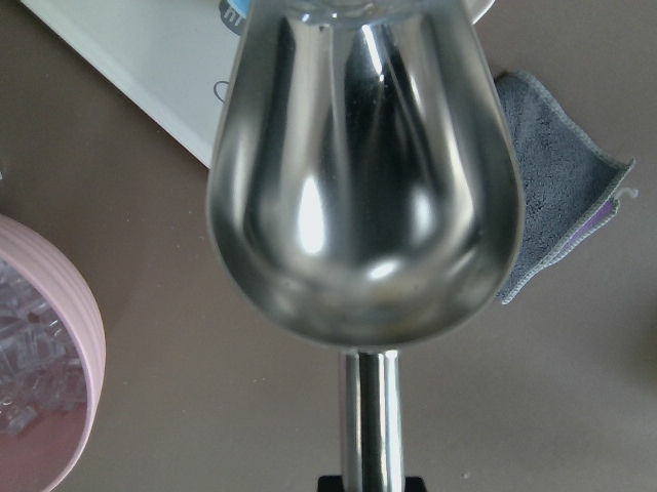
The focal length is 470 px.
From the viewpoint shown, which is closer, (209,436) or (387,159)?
(387,159)

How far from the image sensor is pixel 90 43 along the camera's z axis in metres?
0.28

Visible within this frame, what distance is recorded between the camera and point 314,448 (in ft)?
1.28

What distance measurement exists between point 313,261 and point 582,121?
0.26 m

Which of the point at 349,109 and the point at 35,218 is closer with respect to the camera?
the point at 349,109

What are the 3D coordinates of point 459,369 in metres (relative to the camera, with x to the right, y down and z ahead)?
(0.103, 0.099, 0.376)

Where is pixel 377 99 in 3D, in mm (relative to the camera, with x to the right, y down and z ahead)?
(15, -47, 154)

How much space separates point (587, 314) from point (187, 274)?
0.997 ft

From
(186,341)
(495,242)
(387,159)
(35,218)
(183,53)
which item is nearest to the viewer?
(387,159)

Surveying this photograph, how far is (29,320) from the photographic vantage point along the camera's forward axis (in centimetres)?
28.7

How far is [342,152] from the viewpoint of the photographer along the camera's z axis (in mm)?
146

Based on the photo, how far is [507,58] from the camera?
0.30m

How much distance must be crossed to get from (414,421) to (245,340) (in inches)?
6.10

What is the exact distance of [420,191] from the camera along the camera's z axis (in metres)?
0.15

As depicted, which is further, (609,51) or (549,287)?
(549,287)

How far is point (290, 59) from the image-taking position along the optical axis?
0.508 feet

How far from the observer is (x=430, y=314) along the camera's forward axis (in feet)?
0.50

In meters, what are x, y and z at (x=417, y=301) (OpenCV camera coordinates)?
(0.027, 0.018, 0.148)

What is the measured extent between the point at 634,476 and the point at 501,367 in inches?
7.21

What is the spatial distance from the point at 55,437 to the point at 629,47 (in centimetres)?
44.7

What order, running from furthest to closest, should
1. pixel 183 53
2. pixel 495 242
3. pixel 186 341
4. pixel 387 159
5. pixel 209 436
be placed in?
pixel 209 436 > pixel 186 341 > pixel 183 53 > pixel 495 242 > pixel 387 159

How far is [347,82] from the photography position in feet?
0.50

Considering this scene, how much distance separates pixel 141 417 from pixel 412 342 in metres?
0.30
